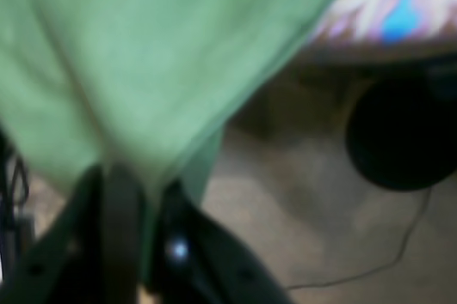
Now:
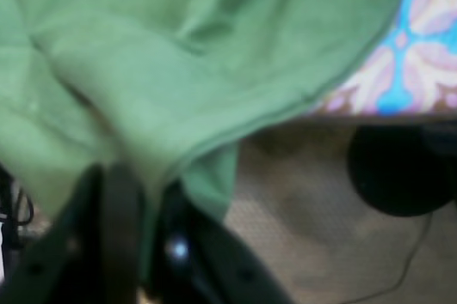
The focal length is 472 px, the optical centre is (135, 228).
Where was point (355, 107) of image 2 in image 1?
[357, 33]
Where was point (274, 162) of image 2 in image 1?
[272, 139]
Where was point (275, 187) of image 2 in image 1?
[271, 164]
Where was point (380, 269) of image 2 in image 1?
[379, 245]
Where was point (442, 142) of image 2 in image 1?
[447, 84]
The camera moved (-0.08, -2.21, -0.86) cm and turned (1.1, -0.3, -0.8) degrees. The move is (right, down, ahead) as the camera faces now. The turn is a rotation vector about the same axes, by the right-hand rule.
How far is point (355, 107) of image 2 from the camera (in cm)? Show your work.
Match in image 1: (357, 33)
Lens distortion: small
Corrected for the turn = (357, 33) rotated by (-1.1, 0.3, 0.8) degrees = (361, 46)
Shift in y = 46 − 107 = -61 px
Pixels from centre = 46 − 228 = -182 px
Depth = (focal length × move down − pixels from centre × move ahead) / shift = (472 × (-2.21) − (-182) × (-0.86)) / (-61) = (-1043.12 − 156.52) / (-61) = -1199.64 / (-61) = 19.7 cm
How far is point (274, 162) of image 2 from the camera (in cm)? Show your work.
Match in image 1: (272, 139)
Lens distortion: small
Corrected for the turn = (272, 139) rotated by (-1.1, 0.3, 0.8) degrees = (275, 150)
Shift in y = 150 − 162 = -12 px
Pixels from centre = 150 − 228 = -78 px
Depth = (focal length × move down − pixels from centre × move ahead) / shift = (472 × (-2.21) − (-78) × (-0.86)) / (-12) = (-1043.12 − 67.08) / (-12) = -1110.2 / (-12) = 92.5 cm
